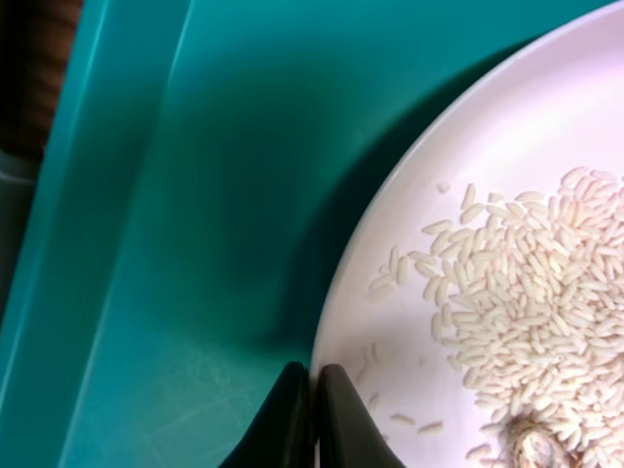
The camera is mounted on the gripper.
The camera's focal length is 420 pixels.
### Along the optical axis, what's the offset from pixel (259,434) to pixel (508,274) (m)? Answer in JSON.
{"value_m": 0.036}

### What's the camera's distance to pixel (161,228) (m)? Answer in JSON.
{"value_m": 0.109}

### Estimate depth: pixel (317,198). Answer in m. Answer in JSON.
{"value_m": 0.105}

### Kindly provide the distance between pixel (371,33) and pixel (443,369). Answer in m. Answer in JSON.
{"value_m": 0.084}

### Range to pixel (443,369) (m)? Answer in JSON.
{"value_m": 0.101}

### the depth at pixel (371,33) (m)? Answer in JSON.
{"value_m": 0.103}

